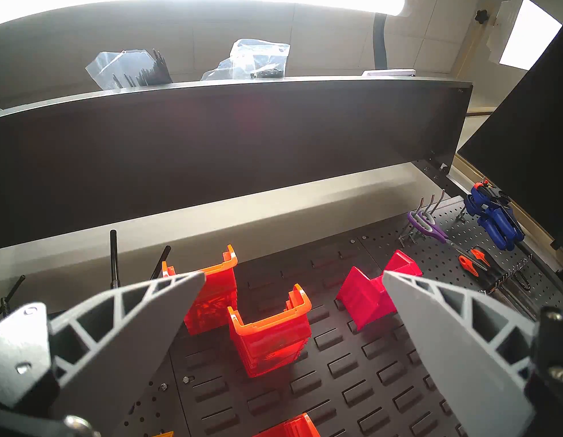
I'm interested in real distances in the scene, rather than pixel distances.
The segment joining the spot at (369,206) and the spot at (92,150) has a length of 78.3 cm.
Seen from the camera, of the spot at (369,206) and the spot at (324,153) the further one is the spot at (369,206).
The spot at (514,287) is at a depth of 59.8 cm.
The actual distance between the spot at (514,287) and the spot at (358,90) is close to 60.8 cm.
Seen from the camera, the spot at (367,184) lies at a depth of 100.2 cm.
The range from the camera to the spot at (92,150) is 45.6 cm.
